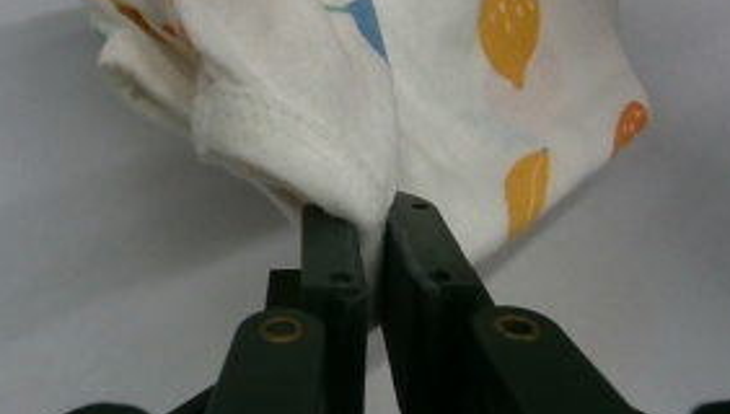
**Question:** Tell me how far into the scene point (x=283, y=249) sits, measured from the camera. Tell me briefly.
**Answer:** Roughly 176 mm.

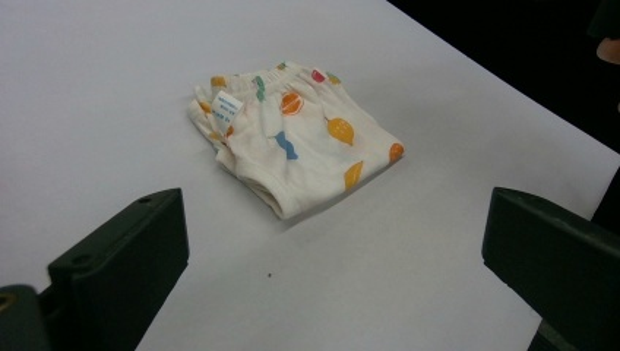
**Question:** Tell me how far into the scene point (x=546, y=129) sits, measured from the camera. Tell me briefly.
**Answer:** Roughly 437 mm.

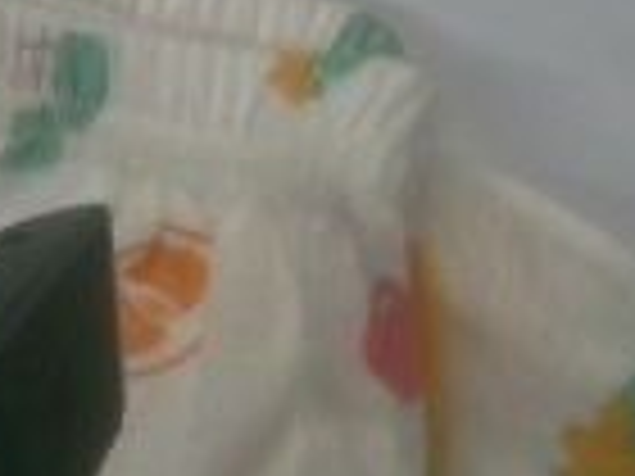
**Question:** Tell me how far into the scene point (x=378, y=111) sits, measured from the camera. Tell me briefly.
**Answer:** Roughly 120 mm.

